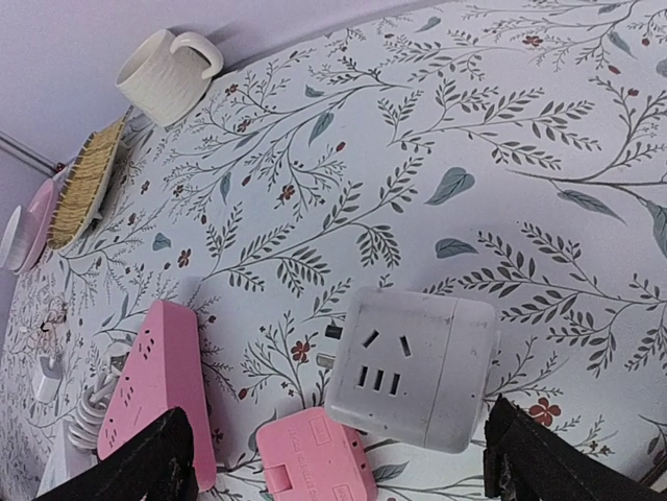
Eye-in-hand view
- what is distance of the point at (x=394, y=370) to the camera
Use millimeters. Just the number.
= 121
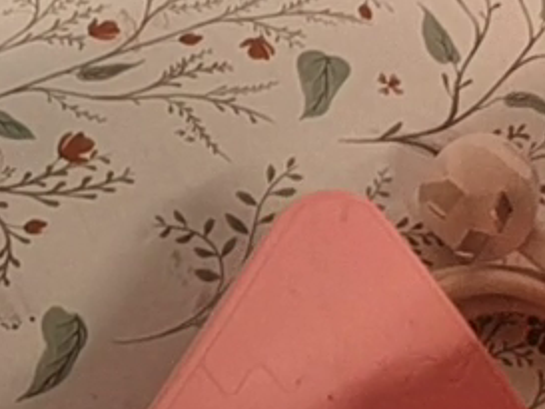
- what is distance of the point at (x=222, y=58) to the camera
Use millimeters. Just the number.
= 236
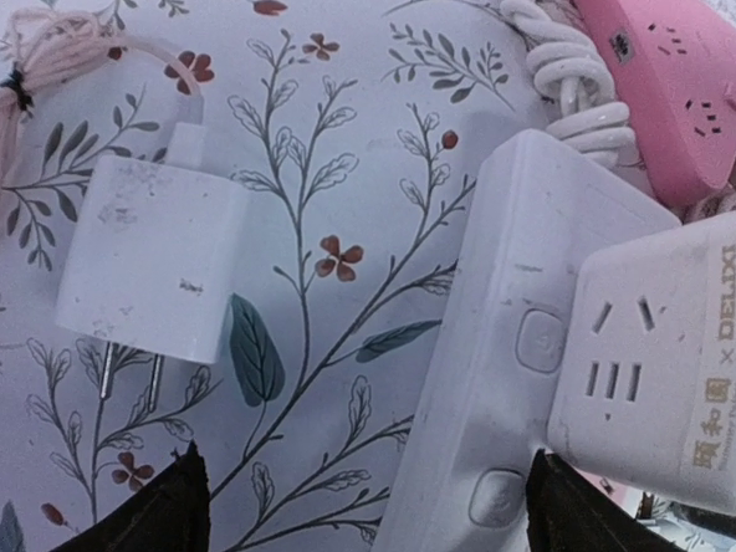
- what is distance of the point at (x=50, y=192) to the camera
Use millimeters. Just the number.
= 103
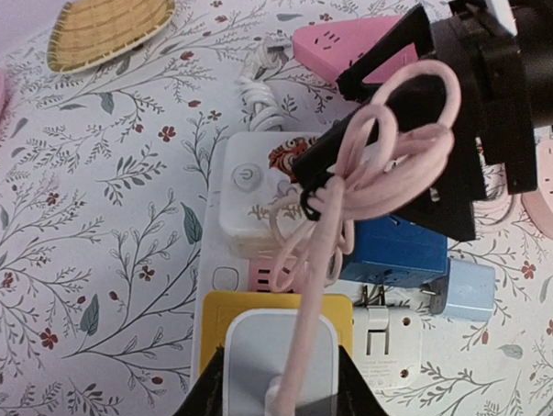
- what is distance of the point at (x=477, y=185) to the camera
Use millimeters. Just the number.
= 86
